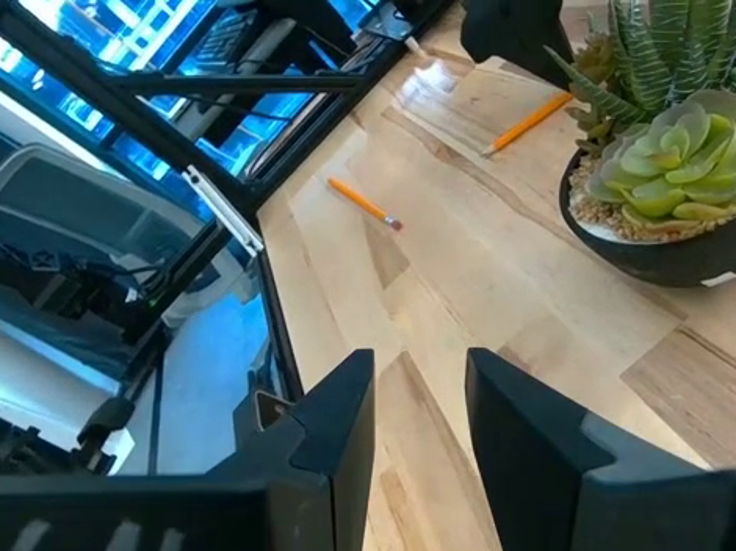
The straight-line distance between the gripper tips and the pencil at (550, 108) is 34.9 centimetres.
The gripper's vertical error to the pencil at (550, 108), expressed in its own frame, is 4.4 centimetres up.
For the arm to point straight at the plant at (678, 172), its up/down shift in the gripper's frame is 2.7 centimetres up.
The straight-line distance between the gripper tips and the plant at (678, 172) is 14.7 centimetres.
